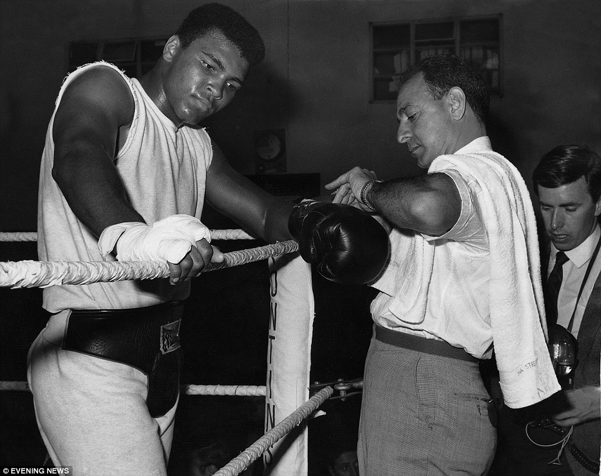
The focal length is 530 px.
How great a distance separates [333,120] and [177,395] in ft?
12.7

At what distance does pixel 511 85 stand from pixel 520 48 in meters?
0.32

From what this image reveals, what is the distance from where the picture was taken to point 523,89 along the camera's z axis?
4.68 m

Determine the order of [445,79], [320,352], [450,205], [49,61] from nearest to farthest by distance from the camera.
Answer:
[450,205], [445,79], [320,352], [49,61]

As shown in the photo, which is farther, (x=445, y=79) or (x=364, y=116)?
(x=364, y=116)

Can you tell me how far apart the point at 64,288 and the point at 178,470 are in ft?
4.19

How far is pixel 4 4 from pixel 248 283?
15.7ft

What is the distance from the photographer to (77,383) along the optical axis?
82 cm

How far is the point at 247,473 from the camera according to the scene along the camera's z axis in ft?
4.65

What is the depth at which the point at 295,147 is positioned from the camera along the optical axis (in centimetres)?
452

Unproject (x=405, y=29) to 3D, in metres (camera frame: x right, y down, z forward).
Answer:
(0.92, -1.84, 4.66)

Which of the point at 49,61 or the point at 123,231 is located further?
the point at 49,61

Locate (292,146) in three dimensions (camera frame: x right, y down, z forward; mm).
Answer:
(-72, -779, 4508)

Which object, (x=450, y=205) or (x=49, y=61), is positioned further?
(x=49, y=61)

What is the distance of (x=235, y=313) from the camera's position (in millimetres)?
2516

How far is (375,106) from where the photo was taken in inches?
180

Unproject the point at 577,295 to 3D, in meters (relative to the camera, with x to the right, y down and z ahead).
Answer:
(0.76, 0.16, 1.44)

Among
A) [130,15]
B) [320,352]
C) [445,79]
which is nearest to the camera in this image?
[445,79]

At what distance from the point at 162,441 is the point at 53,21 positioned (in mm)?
5018

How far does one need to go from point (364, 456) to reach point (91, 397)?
1.66 ft

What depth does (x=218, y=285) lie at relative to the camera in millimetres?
2531

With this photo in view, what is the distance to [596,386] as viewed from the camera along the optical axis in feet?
4.30

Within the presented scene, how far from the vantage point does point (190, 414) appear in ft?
8.02
